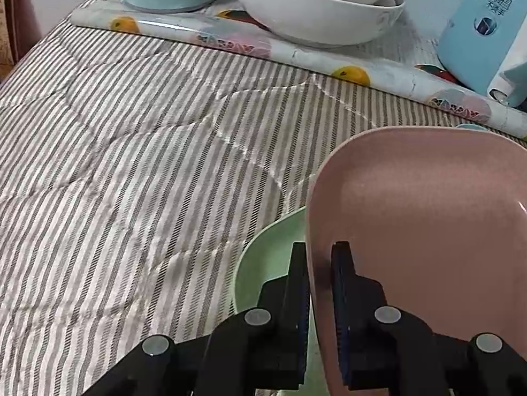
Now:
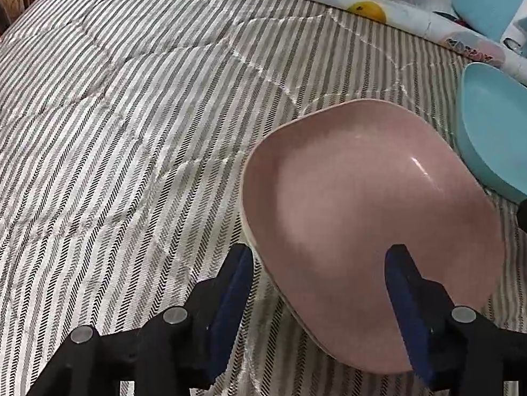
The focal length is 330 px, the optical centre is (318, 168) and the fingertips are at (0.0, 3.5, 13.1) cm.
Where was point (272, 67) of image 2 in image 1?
[256, 147]
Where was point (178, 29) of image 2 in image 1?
[161, 106]
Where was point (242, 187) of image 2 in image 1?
[235, 277]
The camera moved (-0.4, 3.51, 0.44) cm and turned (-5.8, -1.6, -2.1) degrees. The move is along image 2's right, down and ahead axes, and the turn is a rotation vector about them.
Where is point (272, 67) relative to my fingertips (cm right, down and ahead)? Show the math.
Same point in image 1: (256, 147)
Lens distortion: too large to triangulate
Depth ~ 24.5 cm
Right of the camera ~ -3.6 cm
Down from the camera ~ -7.8 cm
From the fingertips = (right, down, depth) - fingertips = (-3.6, -7.8, 24.5) - (0.0, 3.5, 13.1) = (-3.6, -11.3, 11.4) cm
Between the fingers? no
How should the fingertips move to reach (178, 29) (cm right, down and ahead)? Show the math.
Same point in image 1: (161, 106)
Lens distortion: too large to triangulate
Depth ~ 24.2 cm
Right of the camera ~ -11.9 cm
Down from the camera ~ -11.7 cm
From the fingertips = (right, down, depth) - fingertips = (-11.9, -11.7, 24.2) - (0.0, 3.5, 13.1) = (-11.9, -15.2, 11.1) cm
Between the fingers? no
